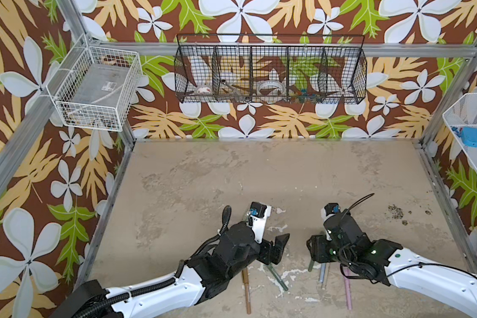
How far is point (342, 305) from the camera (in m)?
0.840
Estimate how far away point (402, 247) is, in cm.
60.6
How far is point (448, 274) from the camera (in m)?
0.512
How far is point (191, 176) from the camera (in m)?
1.119
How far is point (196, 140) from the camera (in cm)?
126.7
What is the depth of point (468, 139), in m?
0.863
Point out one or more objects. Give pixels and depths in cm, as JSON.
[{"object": "blue object in basket", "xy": [472, 137], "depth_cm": 86.7}]
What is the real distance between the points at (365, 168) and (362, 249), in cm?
53.8
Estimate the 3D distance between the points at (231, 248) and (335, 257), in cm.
27.3
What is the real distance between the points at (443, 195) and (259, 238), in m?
0.769
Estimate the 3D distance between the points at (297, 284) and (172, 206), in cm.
47.8
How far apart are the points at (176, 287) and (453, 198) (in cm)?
101.7
